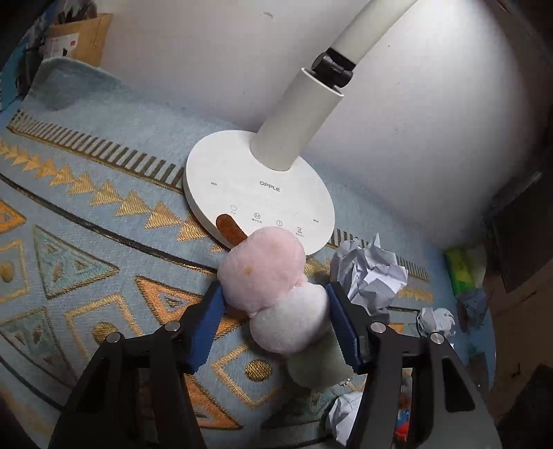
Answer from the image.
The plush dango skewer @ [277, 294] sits 116 mm from the camera.
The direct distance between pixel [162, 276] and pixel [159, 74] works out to 239 mm.
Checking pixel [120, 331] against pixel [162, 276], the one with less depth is pixel [120, 331].
